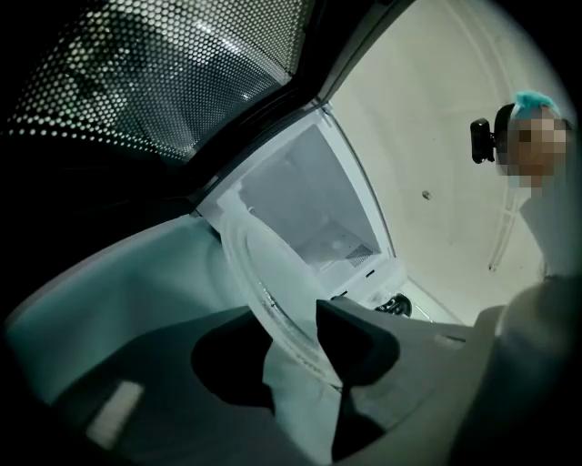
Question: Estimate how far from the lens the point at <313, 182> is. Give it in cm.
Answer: That's 39.9 cm.

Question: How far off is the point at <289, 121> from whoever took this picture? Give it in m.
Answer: It's about 0.131 m away.

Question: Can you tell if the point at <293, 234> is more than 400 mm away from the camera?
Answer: yes

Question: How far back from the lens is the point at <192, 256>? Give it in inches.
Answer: Approximately 5.2 in.

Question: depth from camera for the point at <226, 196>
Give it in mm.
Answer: Maybe 174 mm.

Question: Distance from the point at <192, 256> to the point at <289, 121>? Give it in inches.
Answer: 7.4 in or so.

